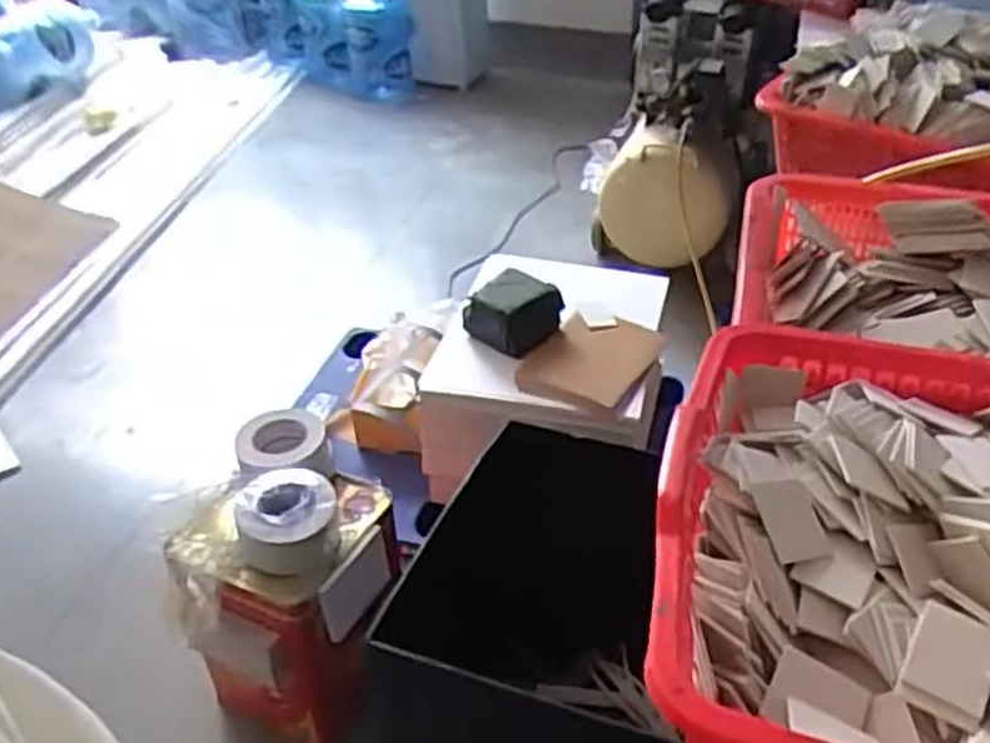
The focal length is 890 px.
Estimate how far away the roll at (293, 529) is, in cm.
121.8
